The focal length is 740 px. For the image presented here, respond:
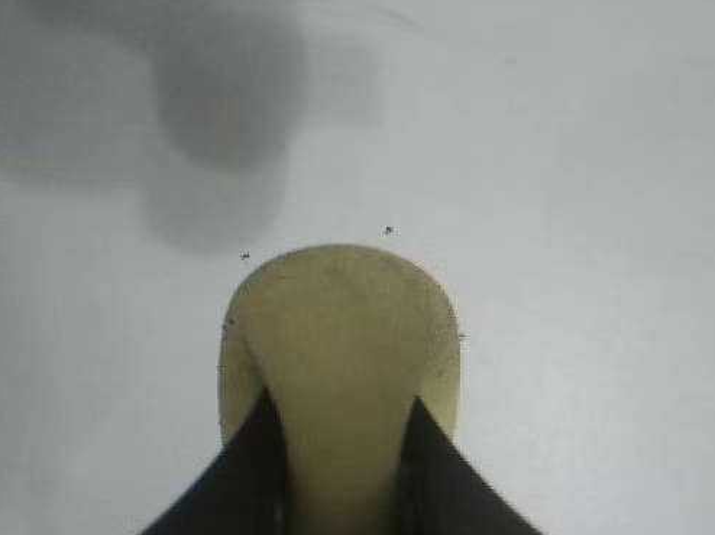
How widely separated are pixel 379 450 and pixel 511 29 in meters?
0.188

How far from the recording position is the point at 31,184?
246mm

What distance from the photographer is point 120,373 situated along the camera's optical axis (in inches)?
10.16

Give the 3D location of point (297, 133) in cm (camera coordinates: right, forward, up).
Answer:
(-2.0, 24.9, 4.5)

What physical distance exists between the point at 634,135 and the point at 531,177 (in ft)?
0.122

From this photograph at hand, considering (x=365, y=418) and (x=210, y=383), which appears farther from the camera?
(x=210, y=383)

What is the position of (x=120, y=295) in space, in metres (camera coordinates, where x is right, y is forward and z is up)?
(-0.081, 0.253, -0.010)

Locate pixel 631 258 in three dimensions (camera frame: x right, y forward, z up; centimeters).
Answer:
(9.5, 26.1, 0.3)

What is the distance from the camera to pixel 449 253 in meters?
0.257

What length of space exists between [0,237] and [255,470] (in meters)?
0.195

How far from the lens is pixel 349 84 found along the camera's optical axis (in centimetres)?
24.7

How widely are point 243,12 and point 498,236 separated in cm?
11.4

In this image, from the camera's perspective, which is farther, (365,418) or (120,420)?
(120,420)

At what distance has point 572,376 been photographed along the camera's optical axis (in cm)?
26.7

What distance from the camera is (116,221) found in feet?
0.818

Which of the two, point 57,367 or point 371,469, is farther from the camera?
point 57,367

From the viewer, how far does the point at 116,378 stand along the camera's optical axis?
0.258m

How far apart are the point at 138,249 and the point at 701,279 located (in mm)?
195

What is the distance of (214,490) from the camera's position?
85mm

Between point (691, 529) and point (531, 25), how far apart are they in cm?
19.1

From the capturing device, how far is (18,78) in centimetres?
24.0
